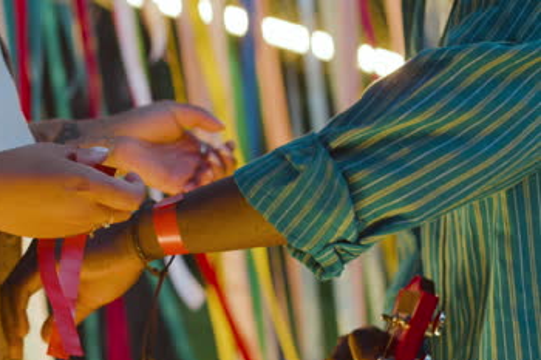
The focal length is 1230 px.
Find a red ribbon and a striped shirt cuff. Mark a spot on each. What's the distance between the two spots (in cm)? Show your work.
Red ribbon: at (64, 288), depth: about 128.2 cm
Striped shirt cuff: at (305, 203), depth: about 114.9 cm
Gap in the image plane: about 25.3 cm
Depth gap = 128.2 - 114.9 = 13.3 cm
Total distance = sqrt(gap in the image plane^2 + depth gap^2) = sqrt(25.3^2 + 13.3^2) = 28.6 cm
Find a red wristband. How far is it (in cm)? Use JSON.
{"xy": [169, 226], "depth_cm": 127.1}
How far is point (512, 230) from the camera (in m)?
1.202
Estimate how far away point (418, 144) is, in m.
1.138
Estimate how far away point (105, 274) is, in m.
1.345
